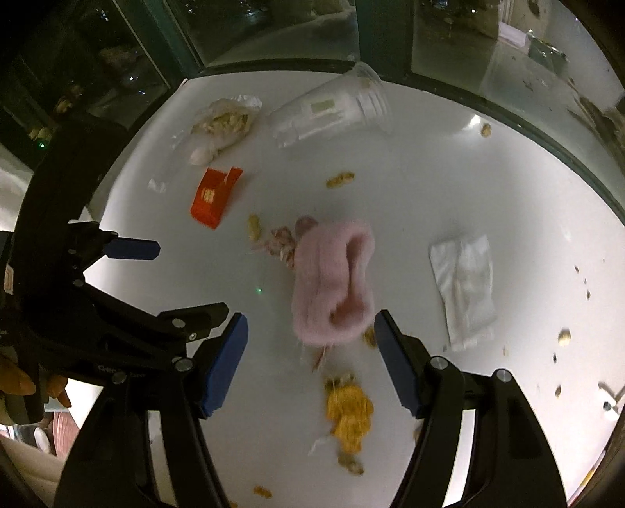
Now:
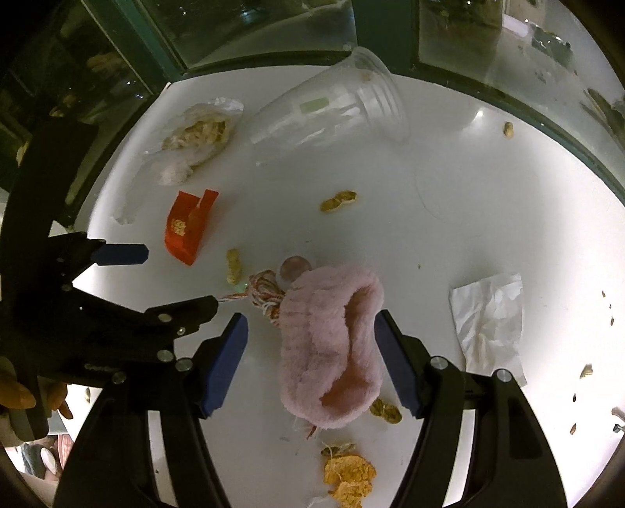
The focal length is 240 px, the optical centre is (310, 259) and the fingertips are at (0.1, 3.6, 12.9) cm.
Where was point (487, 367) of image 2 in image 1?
[463, 311]
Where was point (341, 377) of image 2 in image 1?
[343, 302]
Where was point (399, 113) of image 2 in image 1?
[388, 113]
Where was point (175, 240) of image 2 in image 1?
[203, 207]
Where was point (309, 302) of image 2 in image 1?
[318, 244]
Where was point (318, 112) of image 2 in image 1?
[326, 111]
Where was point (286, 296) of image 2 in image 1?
[299, 244]
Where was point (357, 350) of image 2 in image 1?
[355, 281]
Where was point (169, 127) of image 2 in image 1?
[198, 115]
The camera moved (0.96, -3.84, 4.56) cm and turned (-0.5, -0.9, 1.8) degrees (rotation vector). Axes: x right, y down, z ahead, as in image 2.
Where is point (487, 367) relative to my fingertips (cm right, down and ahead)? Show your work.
In image 1: (463, 311)
Lens distortion: too large to triangulate
Estimated depth: about 11.5 cm
Right of the camera: about 11.9 cm
Down from the camera: about 7.3 cm
Offset = (right, down, depth) - fingertips = (11.9, 7.3, 11.5) - (0.1, 3.6, 12.9) = (11.8, 3.7, -1.4) cm
Between the fingers? no
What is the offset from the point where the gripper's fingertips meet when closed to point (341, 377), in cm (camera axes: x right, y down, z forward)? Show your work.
In image 1: (343, 302)
Lens distortion: too large to triangulate
Estimated depth: about 12.3 cm
Right of the camera: about 1.8 cm
Down from the camera: about 6.7 cm
Offset = (right, down, depth) - fingertips = (1.8, 6.7, 12.3) - (0.1, 3.6, 12.9) = (1.7, 3.1, -0.6) cm
Between the fingers? no
